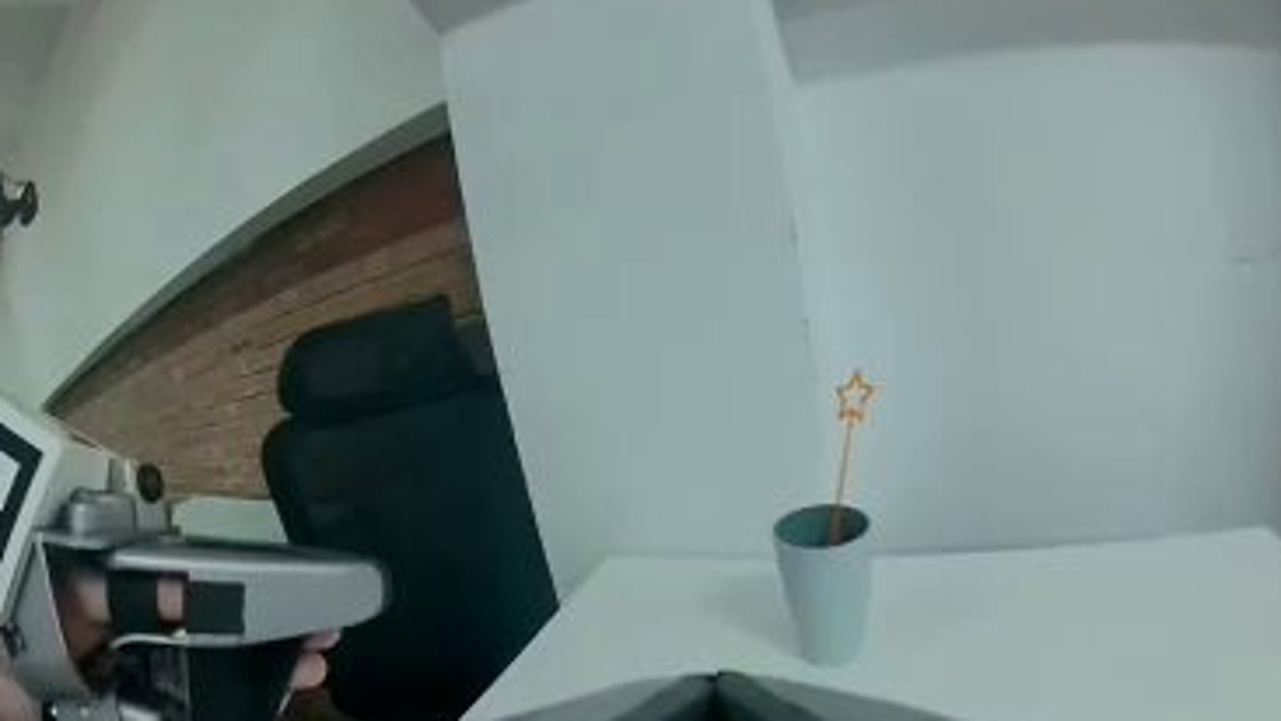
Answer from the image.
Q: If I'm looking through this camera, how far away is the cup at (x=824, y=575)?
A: about 365 mm
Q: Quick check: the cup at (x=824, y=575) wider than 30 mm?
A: yes
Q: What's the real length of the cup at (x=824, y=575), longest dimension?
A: about 125 mm
